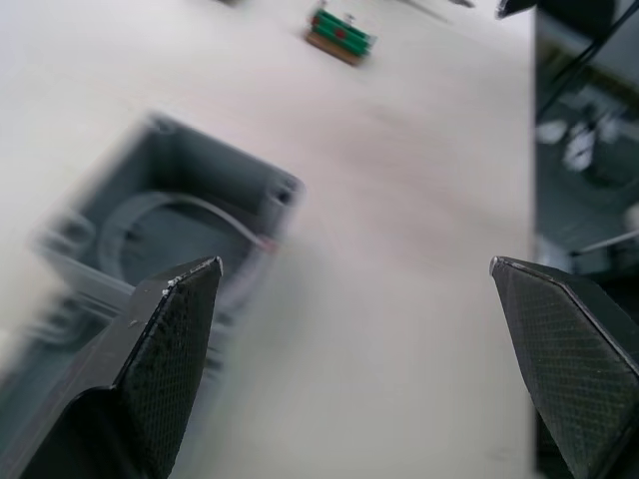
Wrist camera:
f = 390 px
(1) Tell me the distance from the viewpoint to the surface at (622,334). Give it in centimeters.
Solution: 6.2
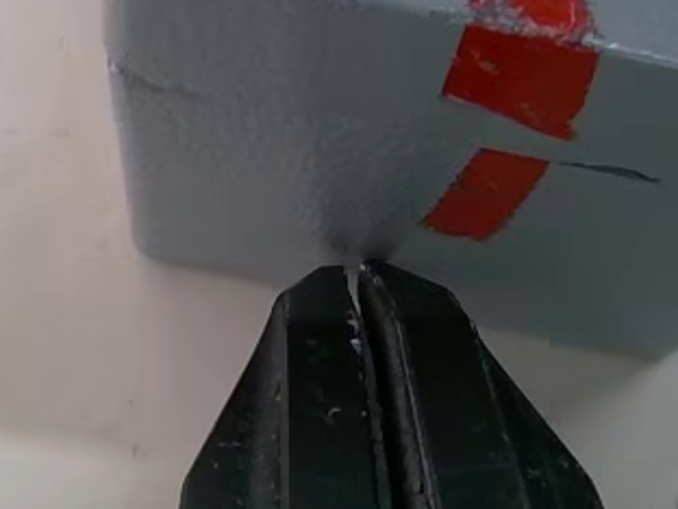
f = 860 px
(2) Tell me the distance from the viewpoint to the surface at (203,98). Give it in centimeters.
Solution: 7.5
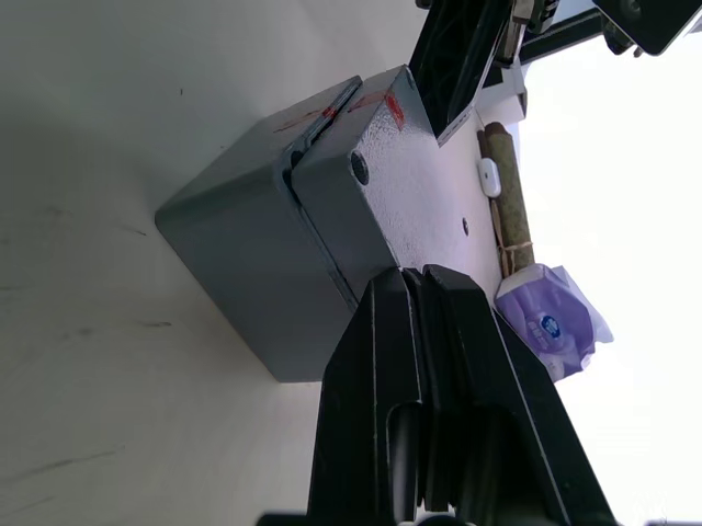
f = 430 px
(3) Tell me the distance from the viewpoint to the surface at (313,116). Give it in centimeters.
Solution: 11.5
